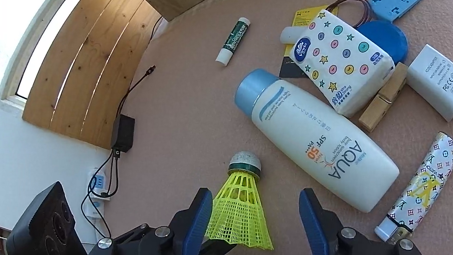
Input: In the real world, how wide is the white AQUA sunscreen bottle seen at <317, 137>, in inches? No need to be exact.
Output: ~2 in
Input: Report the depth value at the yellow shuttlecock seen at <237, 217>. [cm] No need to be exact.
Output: ~13 cm
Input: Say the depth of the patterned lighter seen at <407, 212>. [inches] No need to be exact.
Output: ~4 in
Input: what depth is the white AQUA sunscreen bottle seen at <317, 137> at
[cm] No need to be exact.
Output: ~13 cm
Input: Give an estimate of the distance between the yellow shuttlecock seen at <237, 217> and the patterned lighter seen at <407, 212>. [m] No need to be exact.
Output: ~0.11 m
